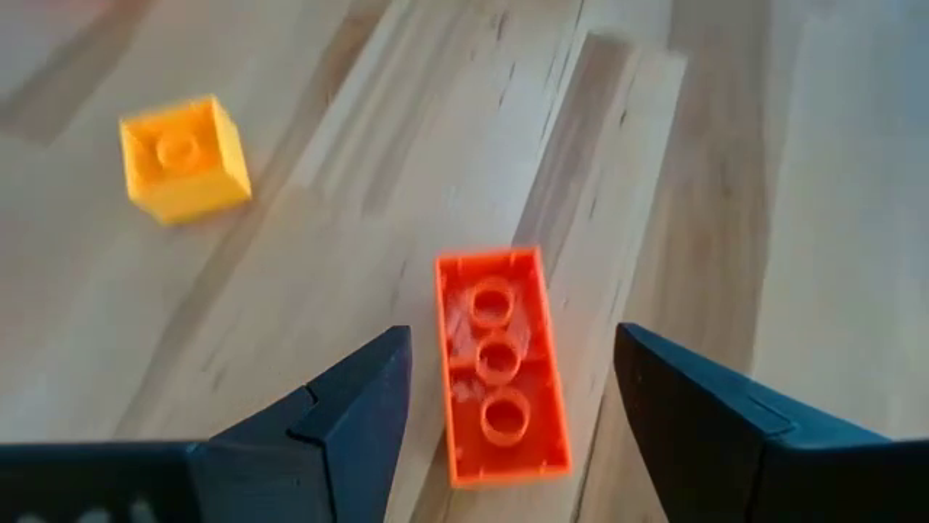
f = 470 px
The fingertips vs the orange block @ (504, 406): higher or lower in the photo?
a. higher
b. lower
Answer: a. higher
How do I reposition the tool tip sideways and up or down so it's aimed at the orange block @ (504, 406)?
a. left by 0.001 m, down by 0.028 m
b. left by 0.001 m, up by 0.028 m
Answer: a. left by 0.001 m, down by 0.028 m
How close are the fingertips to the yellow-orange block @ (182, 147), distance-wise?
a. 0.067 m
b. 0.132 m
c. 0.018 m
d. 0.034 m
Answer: b. 0.132 m
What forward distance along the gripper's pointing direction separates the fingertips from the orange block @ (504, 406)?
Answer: 0.013 m
